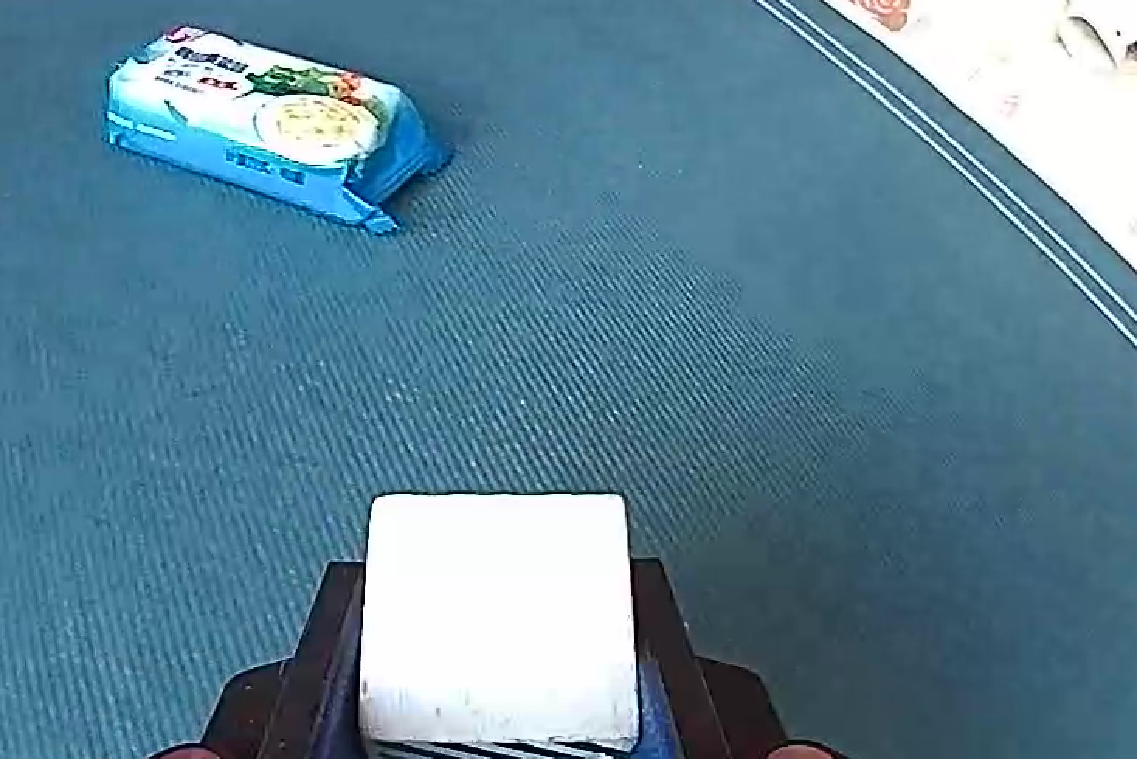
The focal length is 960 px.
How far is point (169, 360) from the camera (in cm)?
21.0
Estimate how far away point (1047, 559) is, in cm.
21.5
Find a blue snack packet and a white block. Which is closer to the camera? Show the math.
Blue snack packet: pixel (328, 142), depth ~ 24.1 cm
White block: pixel (500, 604), depth ~ 10.6 cm
Comparison: 10.6 < 24.1
Answer: white block
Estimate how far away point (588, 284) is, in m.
0.25
